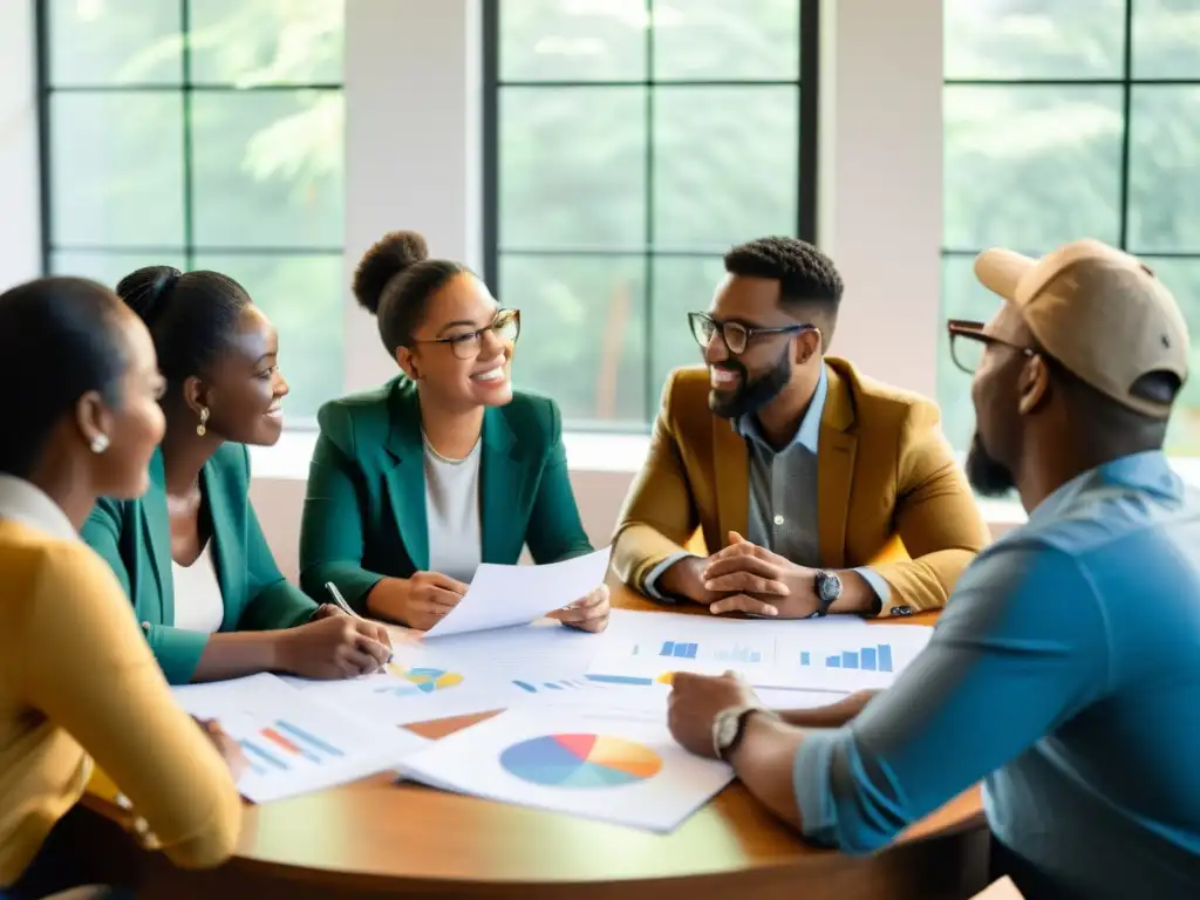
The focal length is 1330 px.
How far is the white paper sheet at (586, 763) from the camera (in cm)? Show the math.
Edge pixels: (434, 742), (716, 794)
Actual size ≈ 30.9 cm
Apparent size = √((716 − 434)² + (794 − 742)²) = 287 px
Depth = focal length × actual size ÷ apparent size = 1330 × 30.9 ÷ 287 = 143.2 cm
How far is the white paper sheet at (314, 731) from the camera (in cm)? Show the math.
Edge pixels: (173, 688), (425, 742)
Actual size ≈ 29.5 cm
Apparent size = √((425 − 173)² + (742 − 688)²) = 258 px
Depth = focal length × actual size ÷ apparent size = 1330 × 29.5 ÷ 258 = 152.1 cm
